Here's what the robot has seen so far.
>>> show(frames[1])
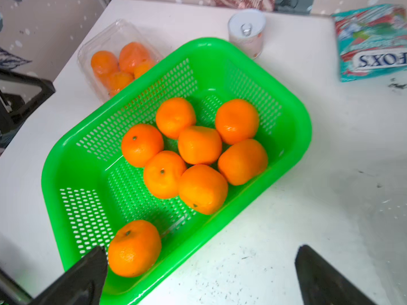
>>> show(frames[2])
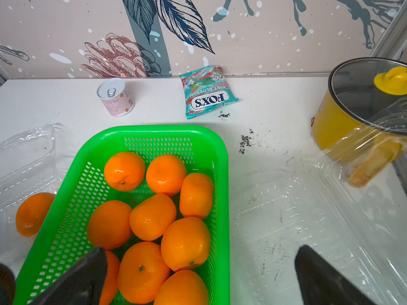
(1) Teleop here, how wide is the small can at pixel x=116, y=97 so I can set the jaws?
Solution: 66 mm.
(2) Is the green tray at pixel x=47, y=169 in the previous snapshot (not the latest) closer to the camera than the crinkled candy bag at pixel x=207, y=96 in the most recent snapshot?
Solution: Yes.
